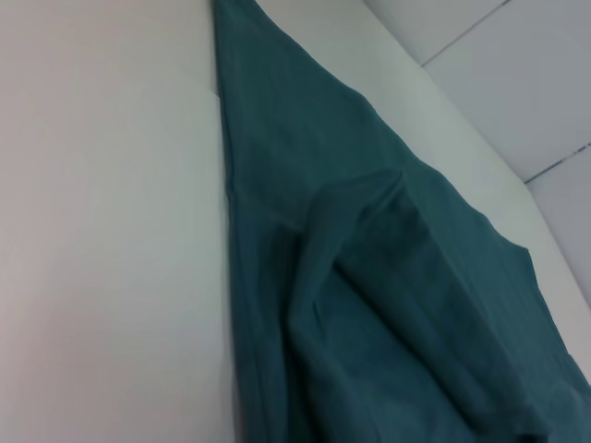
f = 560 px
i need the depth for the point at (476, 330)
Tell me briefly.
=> Around 13.4 inches.
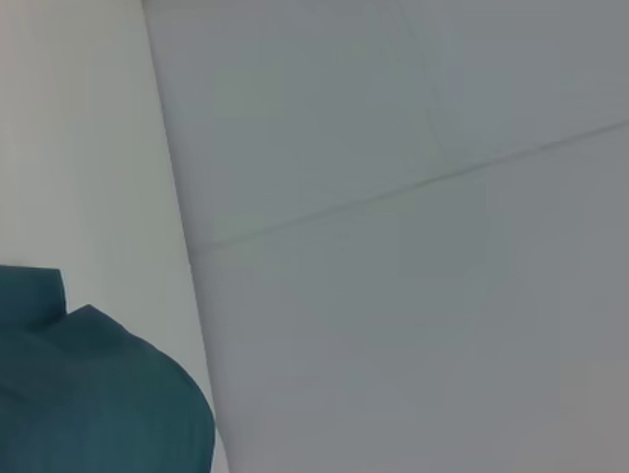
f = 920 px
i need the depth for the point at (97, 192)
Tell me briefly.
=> Around 26.7 inches.
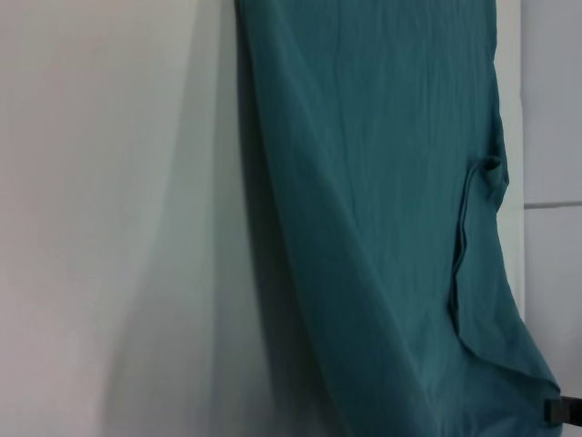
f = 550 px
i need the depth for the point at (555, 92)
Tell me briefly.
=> Around 35.0 inches.
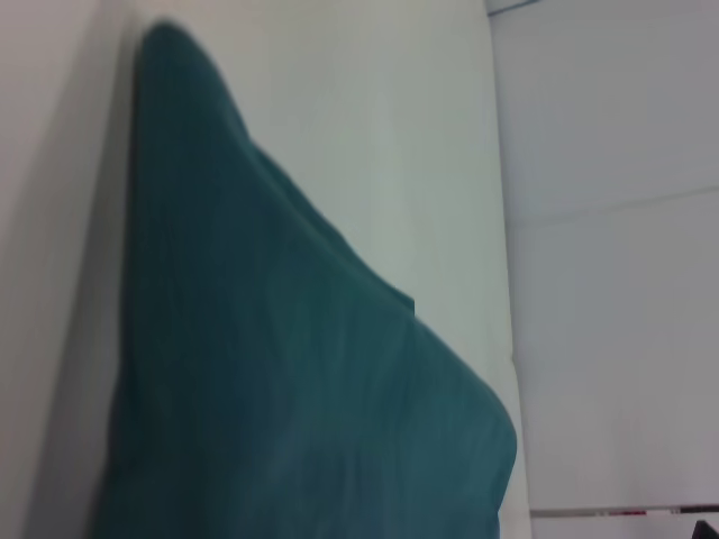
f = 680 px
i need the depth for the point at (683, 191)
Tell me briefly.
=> Around 33.3 inches.
